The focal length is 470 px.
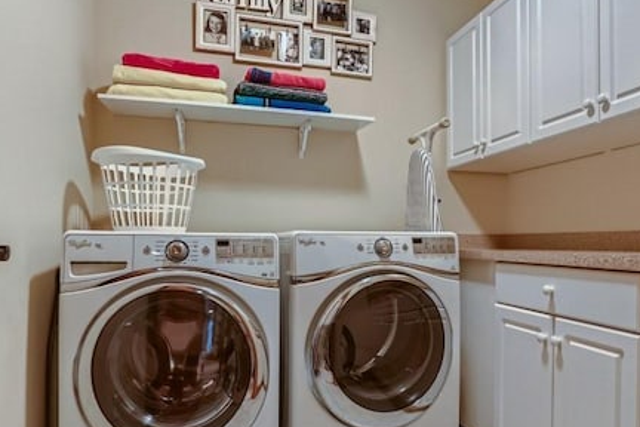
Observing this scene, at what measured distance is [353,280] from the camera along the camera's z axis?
5.52 ft

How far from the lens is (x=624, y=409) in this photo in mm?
1214

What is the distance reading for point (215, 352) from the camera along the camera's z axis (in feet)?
5.27

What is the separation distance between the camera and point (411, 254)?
1758mm

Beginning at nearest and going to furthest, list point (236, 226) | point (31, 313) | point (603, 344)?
point (603, 344) → point (31, 313) → point (236, 226)

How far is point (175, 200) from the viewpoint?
70.6 inches

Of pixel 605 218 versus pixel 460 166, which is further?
pixel 460 166

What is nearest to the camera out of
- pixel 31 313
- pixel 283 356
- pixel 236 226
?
pixel 31 313

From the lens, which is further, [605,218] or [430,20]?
[430,20]

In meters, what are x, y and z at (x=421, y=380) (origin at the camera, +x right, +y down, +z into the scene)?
(0.40, 0.65, 1.77)

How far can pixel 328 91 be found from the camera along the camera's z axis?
8.03 feet

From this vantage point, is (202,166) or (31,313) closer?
(31,313)

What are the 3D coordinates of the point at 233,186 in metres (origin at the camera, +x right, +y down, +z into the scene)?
(-0.41, -0.13, 2.31)

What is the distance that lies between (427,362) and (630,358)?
2.44ft

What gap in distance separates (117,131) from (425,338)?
1.65 meters

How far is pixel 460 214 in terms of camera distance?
8.43 ft

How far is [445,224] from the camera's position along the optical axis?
2.54 metres

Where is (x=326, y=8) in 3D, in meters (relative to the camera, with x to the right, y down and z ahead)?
(0.04, -1.04, 2.44)

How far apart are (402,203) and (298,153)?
614mm

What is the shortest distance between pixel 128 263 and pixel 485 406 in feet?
4.87

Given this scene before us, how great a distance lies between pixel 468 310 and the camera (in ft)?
6.59

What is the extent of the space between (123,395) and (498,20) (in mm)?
2124

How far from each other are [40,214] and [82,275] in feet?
0.91
